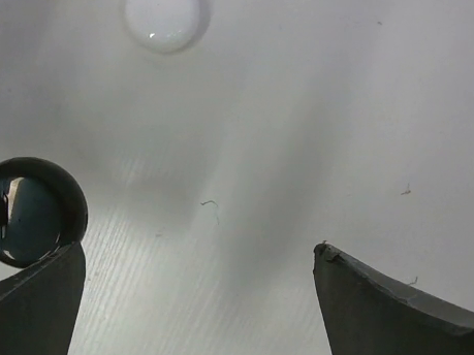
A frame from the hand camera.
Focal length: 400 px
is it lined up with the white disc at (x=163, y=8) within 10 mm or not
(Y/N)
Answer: N.
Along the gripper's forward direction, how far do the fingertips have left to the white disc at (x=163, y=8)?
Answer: 168 mm.
